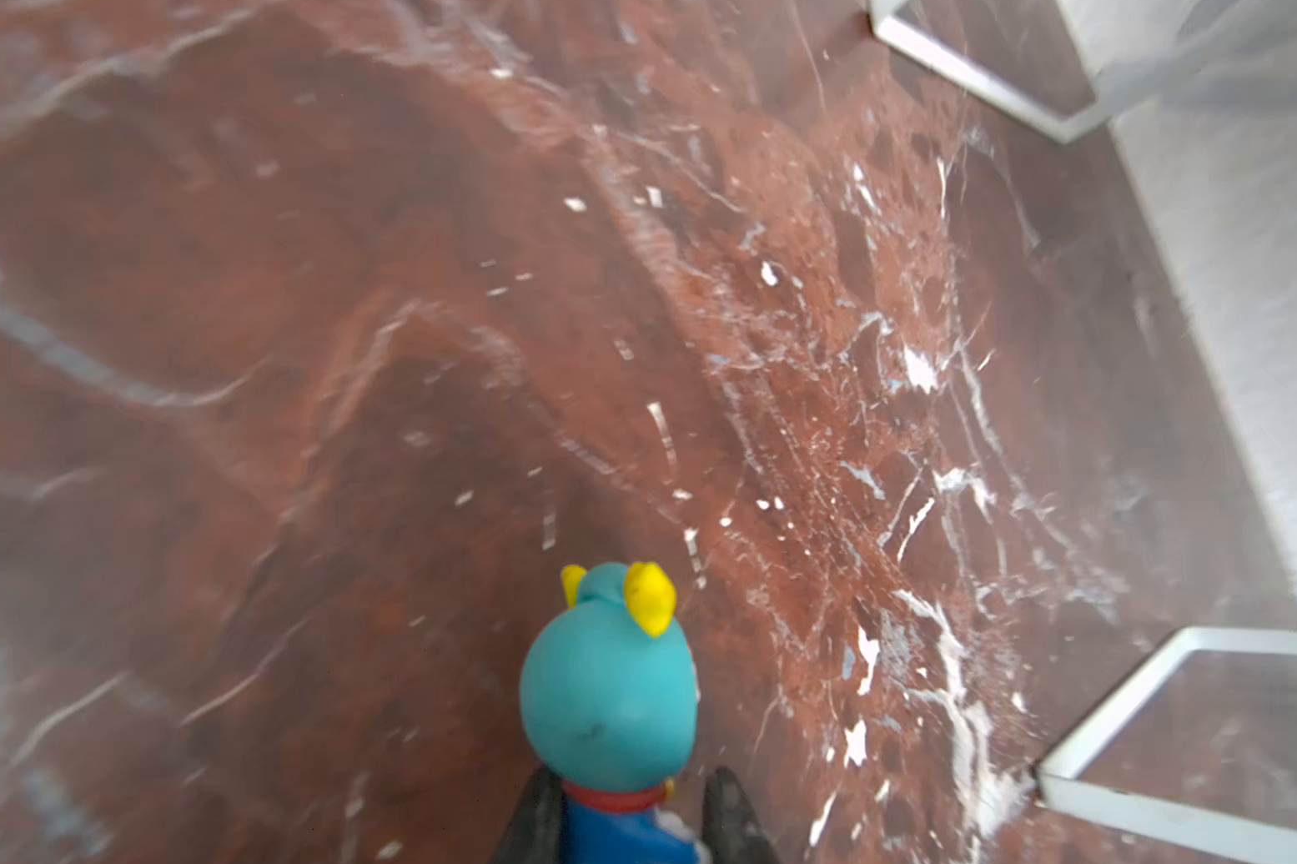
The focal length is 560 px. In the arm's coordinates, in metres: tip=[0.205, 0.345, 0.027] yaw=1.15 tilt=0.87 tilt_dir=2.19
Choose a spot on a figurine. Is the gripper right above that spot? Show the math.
Figurine: pixel (610, 674)
Going straight down, the gripper lands at: (620, 793)
Gap right in the picture ≈ -0.011 m
Gap up in the picture ≈ 0.019 m
Picture right, in the arm's axes = (cos(yaw), sin(yaw)) = (cos(1.15), sin(1.15)) = (0.408, 0.913)
Picture up, in the arm's axes = (-sin(yaw), cos(yaw)) = (-0.913, 0.408)
Move = gap right × picture right + gap up × picture up = -0.011 × (0.408, 0.913) + 0.019 × (-0.913, 0.408) = (-0.022, -0.002) m
Target = tip + move = (0.205, 0.345) + (-0.022, -0.002) = (0.183, 0.343) m
Length of the move = √((-0.022)² + (-0.002)²) = 0.022 m
Lined up (within 0.02 m)? 0.022 ≥ 0.02, so no
